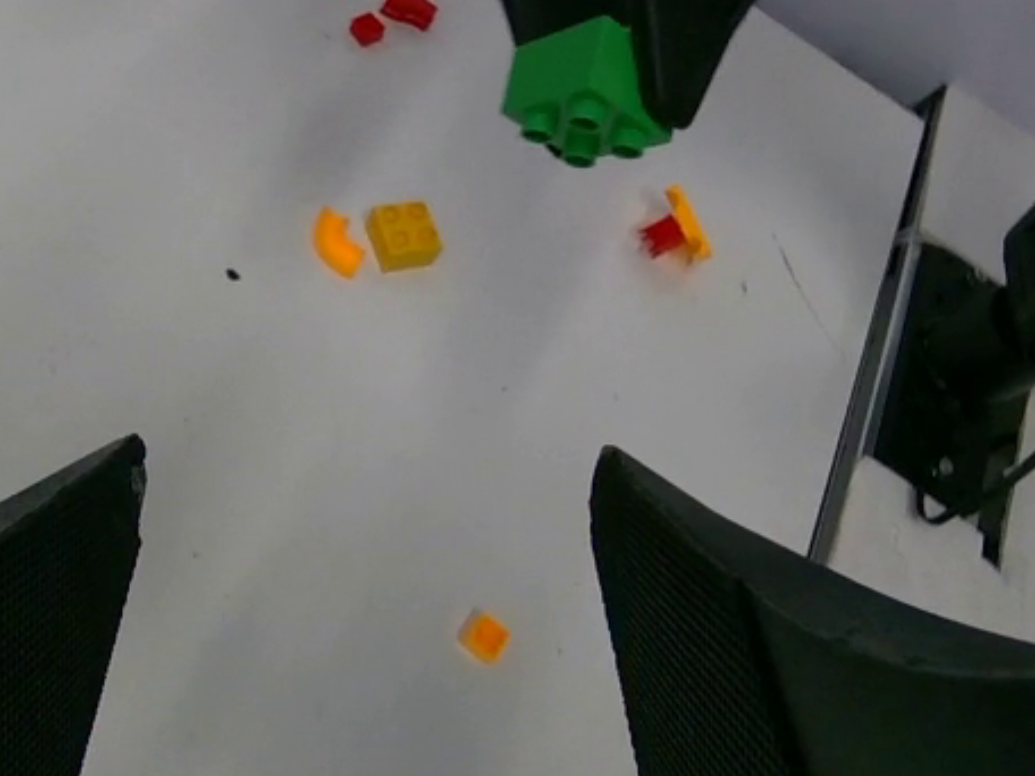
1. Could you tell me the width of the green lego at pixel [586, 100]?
roughly 3.1 centimeters
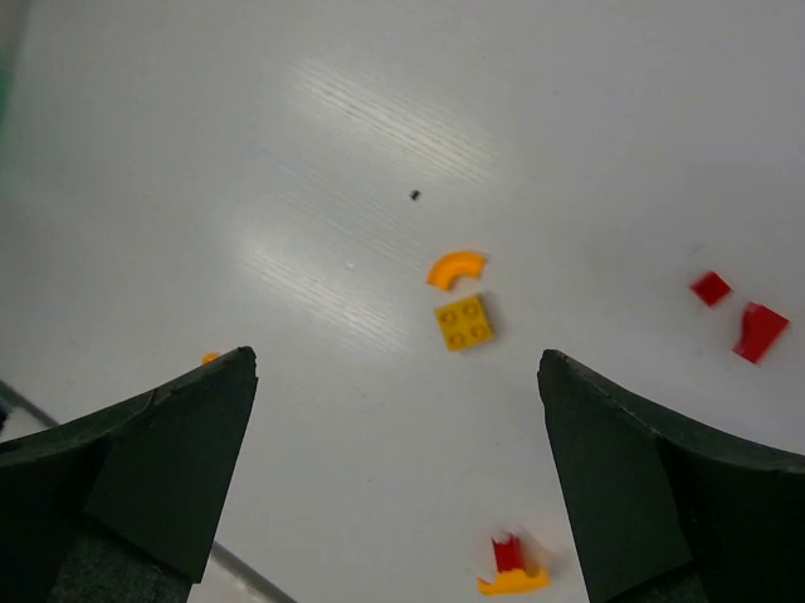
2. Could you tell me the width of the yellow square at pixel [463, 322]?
roughly 3.2 centimeters
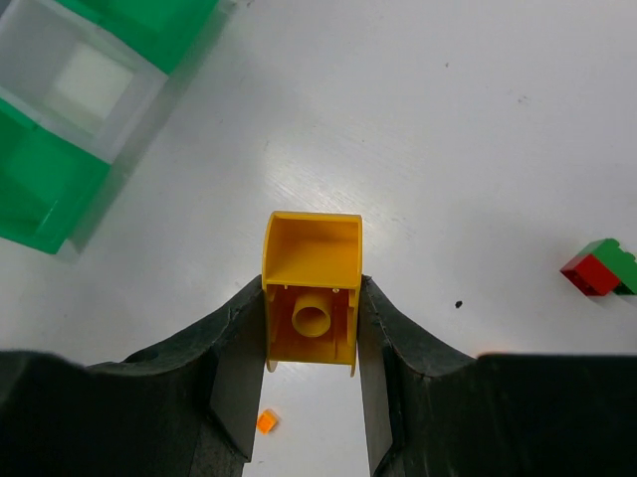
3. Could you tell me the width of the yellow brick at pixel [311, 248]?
roughly 3.2 centimeters
